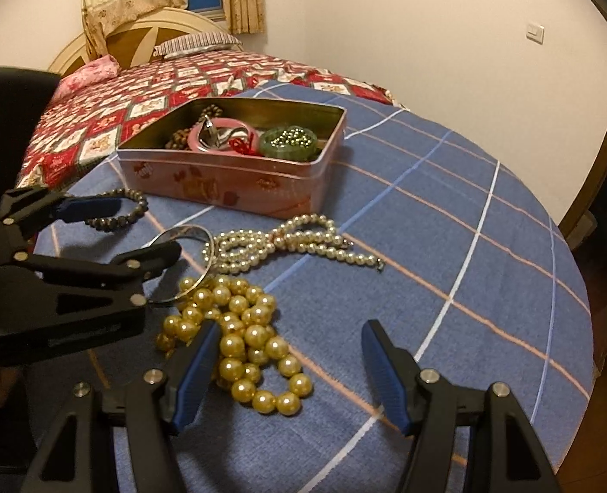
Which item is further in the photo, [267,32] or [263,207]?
[267,32]

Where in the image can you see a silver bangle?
(186,232)

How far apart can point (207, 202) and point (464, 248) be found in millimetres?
214

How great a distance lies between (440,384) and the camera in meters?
0.068

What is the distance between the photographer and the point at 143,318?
9.9 centimetres

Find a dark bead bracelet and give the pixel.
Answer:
(124, 219)

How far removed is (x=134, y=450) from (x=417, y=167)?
315mm

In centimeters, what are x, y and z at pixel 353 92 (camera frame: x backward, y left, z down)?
(-50.2, -11.4, -33.7)

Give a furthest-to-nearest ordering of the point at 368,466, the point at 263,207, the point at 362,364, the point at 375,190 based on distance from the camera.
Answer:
1. the point at 375,190
2. the point at 263,207
3. the point at 362,364
4. the point at 368,466

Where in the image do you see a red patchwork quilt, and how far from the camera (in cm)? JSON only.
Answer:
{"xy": [132, 92], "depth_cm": 60.7}

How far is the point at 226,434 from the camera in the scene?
3.63 inches

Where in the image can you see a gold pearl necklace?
[245, 338]

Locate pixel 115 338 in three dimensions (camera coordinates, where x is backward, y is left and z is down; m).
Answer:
(-0.088, 0.081, 0.039)

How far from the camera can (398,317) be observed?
144 mm

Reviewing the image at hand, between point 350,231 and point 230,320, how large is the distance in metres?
0.111

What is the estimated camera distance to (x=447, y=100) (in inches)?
43.22

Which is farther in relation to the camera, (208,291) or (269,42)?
(269,42)

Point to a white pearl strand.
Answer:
(292, 243)

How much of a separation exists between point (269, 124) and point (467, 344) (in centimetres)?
30.3

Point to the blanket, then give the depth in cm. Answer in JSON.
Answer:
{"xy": [448, 265], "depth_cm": 17.3}

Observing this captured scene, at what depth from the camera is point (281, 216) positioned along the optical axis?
0.640ft

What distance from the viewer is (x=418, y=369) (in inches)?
3.09

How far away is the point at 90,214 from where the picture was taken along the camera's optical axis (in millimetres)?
142
